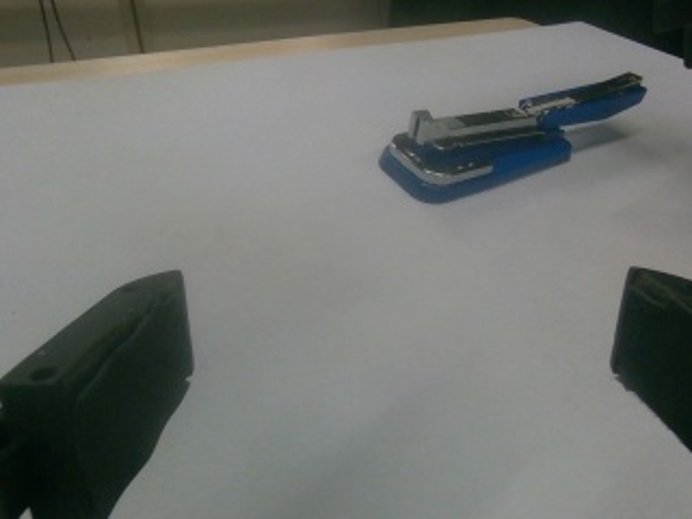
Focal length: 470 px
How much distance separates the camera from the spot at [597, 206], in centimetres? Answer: Looks like 28.3 cm.
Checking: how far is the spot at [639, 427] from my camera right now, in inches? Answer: 6.8 in.
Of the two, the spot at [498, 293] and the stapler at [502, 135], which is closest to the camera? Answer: The spot at [498, 293].
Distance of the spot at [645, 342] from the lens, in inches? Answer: That's 3.2 in.
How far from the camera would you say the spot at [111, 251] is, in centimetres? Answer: Around 21.9 cm.
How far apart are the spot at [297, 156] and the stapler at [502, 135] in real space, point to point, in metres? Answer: It comes to 0.129 m.
